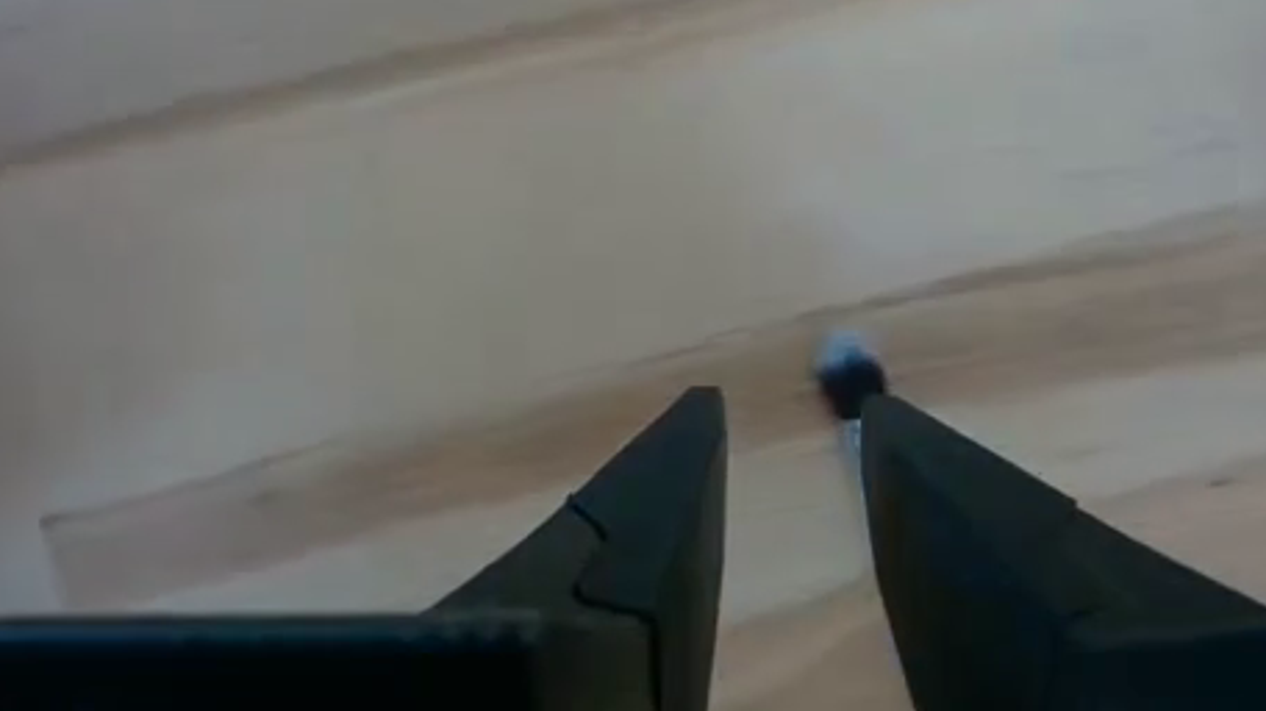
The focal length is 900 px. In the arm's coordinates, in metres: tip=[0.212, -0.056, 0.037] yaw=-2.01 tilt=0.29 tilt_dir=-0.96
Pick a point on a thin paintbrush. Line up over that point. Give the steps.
Thin paintbrush: pixel (850, 367)
Where the gripper would land: (740, 364)
Error right in the picture ≈ 0.018 m
Error up in the picture ≈ 0.000 m
Picture right, in the arm's axes = (cos(yaw), sin(yaw)) = (cos(-2.01), sin(-2.01)) = (-0.425, -0.905)
Picture up, in the arm's axes = (-sin(yaw), cos(yaw)) = (0.905, -0.425)
Move = error right × picture right + error up × picture up = 0.018 × (-0.425, -0.905) + 0.000 × (0.905, -0.425) = (-0.008, -0.016) m
Target = tip + move = (0.212, -0.056) + (-0.008, -0.016) = (0.204, -0.072) m
Distance to move = √((-0.008)² + (-0.016)²) = 0.018 m
Lined up before moving (within 0.02 m)? 0.018 < 0.02, so yes
